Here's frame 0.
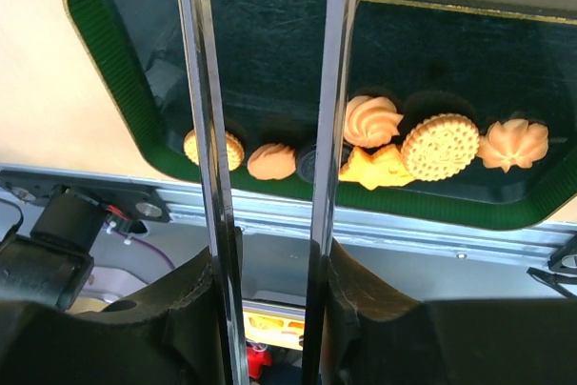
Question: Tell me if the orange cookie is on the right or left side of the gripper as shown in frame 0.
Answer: right

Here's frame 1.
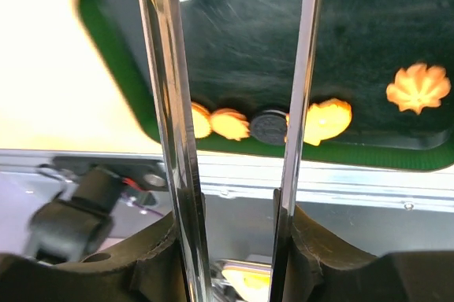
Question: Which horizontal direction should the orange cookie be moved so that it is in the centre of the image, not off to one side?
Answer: left

